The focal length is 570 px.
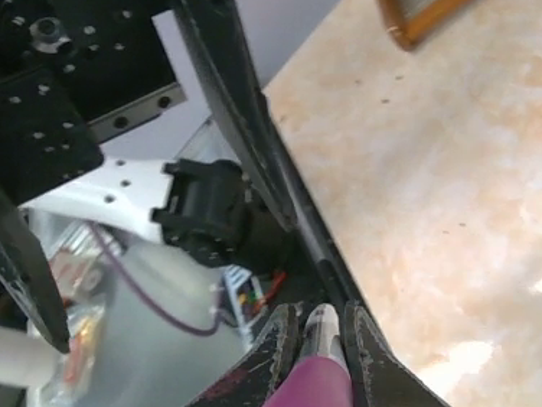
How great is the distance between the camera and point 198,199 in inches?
20.38

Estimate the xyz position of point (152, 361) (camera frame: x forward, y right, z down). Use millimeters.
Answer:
(724, -149, 200)

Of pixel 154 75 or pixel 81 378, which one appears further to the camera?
pixel 81 378

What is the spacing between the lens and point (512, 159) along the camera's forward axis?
44.8 cm

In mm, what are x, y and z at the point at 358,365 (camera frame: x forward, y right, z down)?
(101, 16, 30)

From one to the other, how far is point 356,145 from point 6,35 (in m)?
0.425

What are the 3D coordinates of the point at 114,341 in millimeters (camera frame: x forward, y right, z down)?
(811, -218, 194)

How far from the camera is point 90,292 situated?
0.907 metres

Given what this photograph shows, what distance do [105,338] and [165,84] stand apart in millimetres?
667

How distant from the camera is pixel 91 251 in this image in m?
0.931

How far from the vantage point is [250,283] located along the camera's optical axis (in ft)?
2.075

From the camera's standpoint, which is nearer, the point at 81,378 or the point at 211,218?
the point at 211,218

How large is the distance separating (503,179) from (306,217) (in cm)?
22.7

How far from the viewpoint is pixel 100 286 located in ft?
2.960

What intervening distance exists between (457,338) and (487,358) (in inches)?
1.21

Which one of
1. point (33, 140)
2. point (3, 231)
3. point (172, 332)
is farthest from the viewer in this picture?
point (172, 332)

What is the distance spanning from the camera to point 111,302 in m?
0.860

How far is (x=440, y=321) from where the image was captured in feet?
1.444

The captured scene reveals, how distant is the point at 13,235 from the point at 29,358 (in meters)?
0.754

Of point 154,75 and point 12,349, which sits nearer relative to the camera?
point 154,75

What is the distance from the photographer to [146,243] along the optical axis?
856 millimetres

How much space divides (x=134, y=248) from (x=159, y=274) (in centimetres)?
9.8

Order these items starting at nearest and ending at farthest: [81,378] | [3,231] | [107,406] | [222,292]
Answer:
[3,231] < [222,292] < [107,406] < [81,378]
